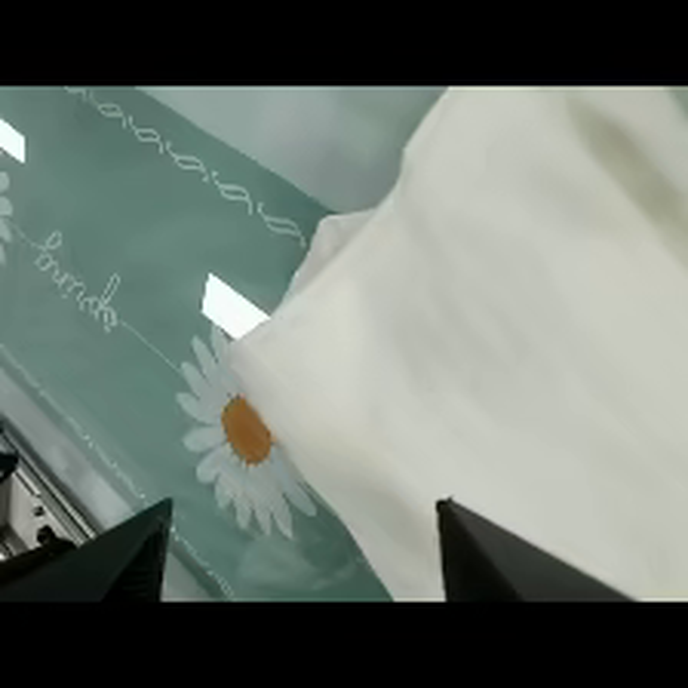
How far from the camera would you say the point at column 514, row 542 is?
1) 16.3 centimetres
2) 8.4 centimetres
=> 1) 16.3 centimetres
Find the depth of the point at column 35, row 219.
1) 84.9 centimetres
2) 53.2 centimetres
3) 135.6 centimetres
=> 2) 53.2 centimetres
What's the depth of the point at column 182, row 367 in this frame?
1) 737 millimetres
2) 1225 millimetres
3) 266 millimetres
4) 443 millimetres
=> 4) 443 millimetres
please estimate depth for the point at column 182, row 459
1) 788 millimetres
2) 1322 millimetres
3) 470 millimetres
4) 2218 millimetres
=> 3) 470 millimetres
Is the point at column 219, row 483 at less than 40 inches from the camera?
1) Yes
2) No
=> 1) Yes
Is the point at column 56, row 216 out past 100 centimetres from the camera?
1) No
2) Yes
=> 1) No
